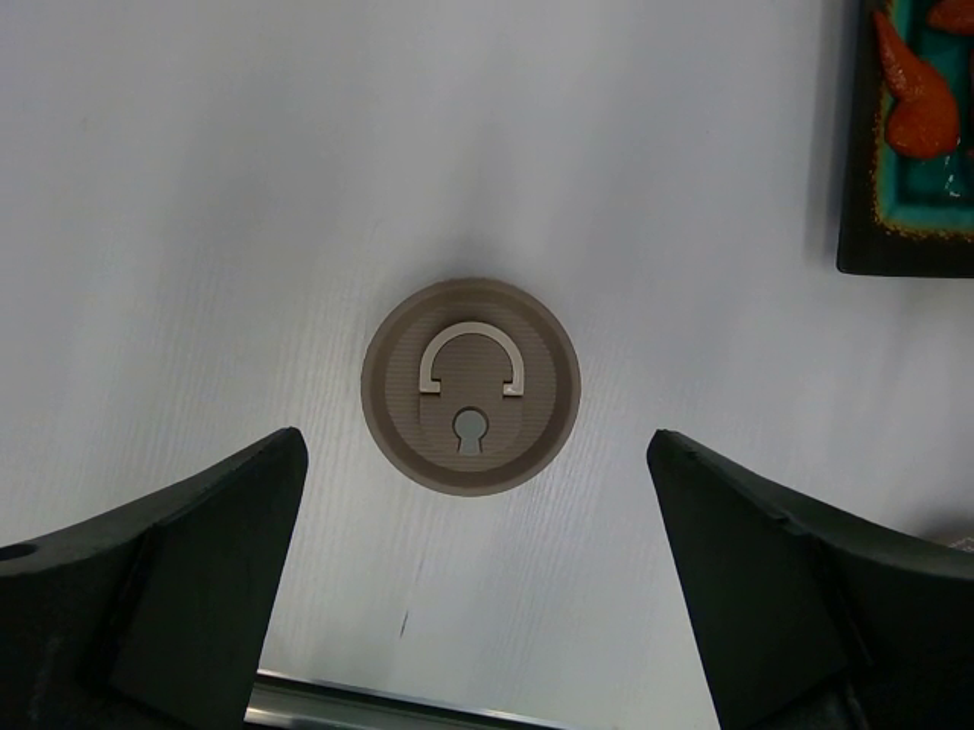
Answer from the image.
1. Would you mind estimating how wide the grey-brown lid is? Give it in cm. Just the number.
11.4
